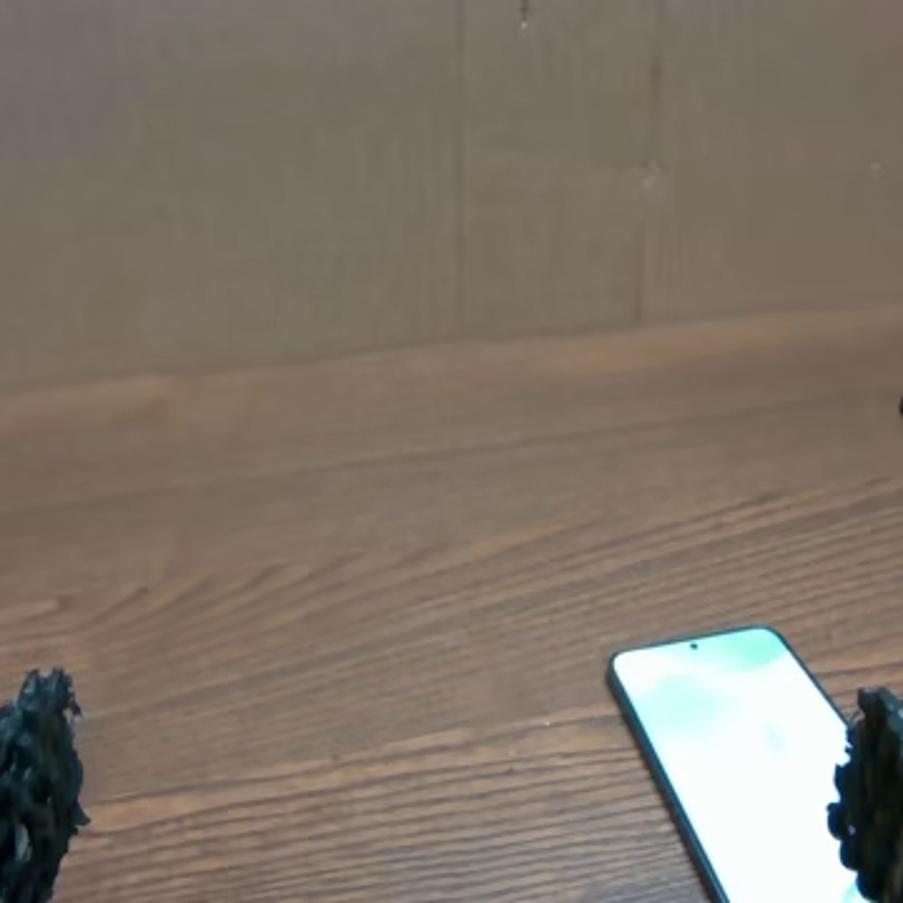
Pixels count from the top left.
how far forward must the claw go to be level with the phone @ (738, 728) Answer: 15.1 cm
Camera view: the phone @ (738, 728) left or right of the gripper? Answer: right
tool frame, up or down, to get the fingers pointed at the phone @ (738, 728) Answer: down
